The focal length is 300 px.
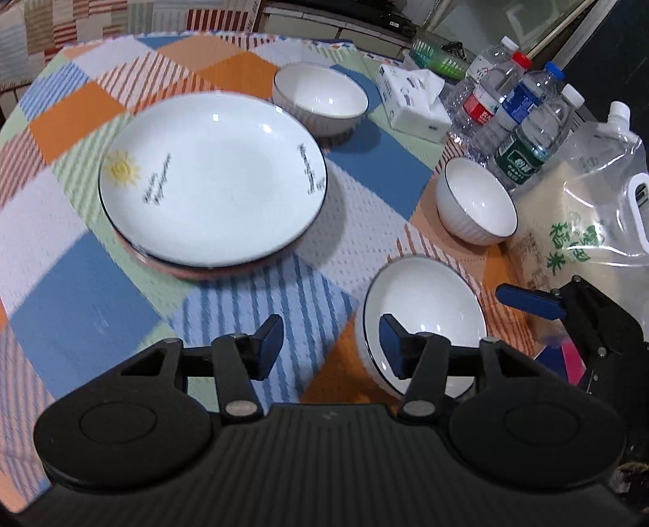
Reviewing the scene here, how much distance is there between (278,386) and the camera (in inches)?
8.37

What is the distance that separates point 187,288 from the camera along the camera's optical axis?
8.85 inches

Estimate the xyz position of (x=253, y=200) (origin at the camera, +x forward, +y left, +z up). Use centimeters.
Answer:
(25.8, 6.6, 4.4)

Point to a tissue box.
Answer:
(411, 101)

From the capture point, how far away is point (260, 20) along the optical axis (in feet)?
3.119

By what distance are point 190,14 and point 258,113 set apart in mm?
1064

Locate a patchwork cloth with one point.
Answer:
[61,263]

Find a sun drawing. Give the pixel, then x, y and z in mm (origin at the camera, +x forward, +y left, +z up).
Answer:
[123,170], at (208, 175, 69)

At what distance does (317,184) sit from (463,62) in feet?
1.401

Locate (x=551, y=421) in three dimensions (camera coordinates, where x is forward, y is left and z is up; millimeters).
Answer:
(42, -46, -36)

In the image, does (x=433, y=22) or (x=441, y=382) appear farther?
(x=433, y=22)

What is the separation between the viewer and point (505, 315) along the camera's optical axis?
0.320 metres

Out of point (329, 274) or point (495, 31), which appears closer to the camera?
point (329, 274)

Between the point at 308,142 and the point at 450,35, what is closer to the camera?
the point at 308,142

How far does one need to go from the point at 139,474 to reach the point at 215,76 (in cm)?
45.4

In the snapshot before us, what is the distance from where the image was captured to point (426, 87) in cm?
40.5

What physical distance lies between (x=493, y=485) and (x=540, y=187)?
15.22 inches

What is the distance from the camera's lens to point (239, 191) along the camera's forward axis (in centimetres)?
25.8

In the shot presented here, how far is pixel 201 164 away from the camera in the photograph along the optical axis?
255 millimetres

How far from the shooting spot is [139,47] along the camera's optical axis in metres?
0.350
